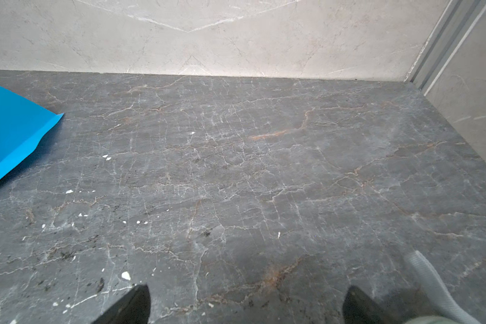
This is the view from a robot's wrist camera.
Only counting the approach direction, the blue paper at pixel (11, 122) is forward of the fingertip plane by 0.196 metres.
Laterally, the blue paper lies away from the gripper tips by 0.292 metres to the left.
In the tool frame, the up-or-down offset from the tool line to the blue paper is 0.035 metres up.
